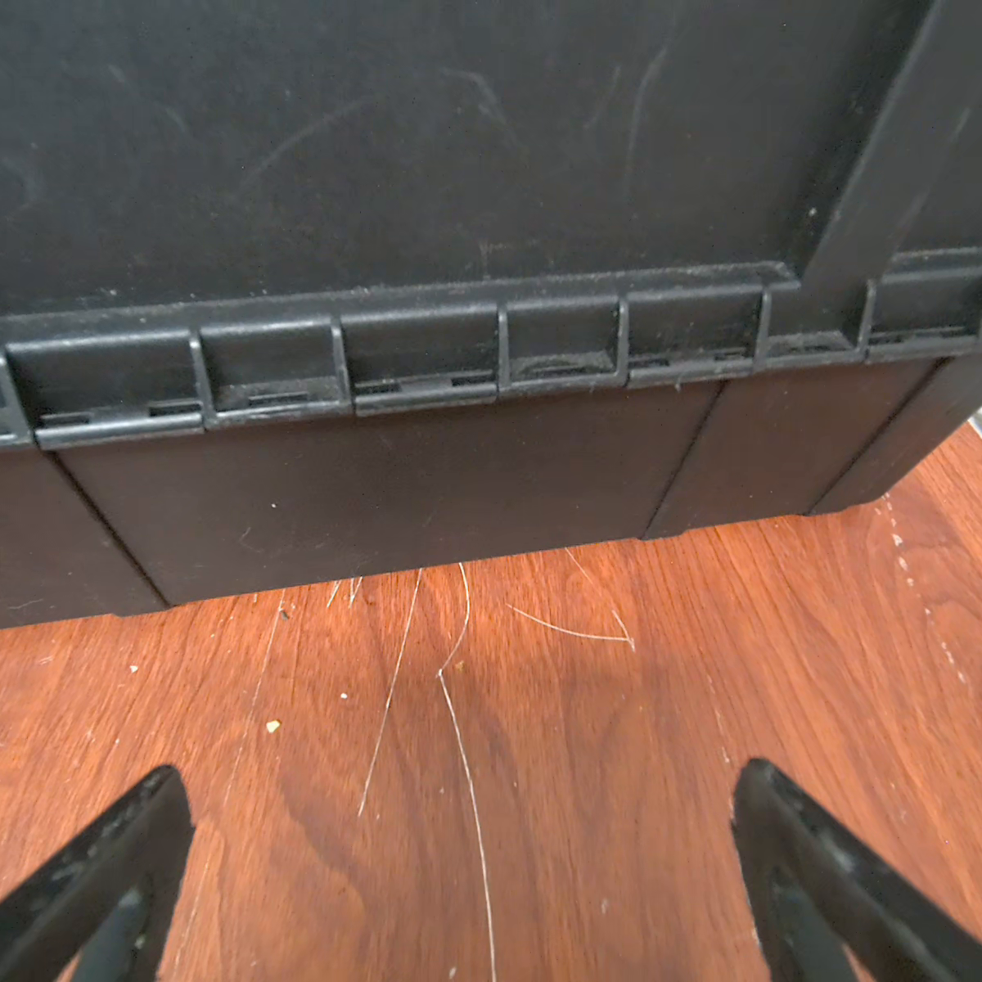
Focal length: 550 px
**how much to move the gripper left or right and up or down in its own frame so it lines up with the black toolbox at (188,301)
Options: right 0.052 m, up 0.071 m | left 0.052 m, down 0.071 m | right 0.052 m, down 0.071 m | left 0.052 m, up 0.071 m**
left 0.052 m, up 0.071 m

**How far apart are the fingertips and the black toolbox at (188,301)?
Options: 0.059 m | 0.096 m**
0.096 m

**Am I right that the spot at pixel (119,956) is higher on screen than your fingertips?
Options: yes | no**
no

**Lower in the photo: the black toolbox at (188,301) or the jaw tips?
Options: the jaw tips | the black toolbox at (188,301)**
the jaw tips

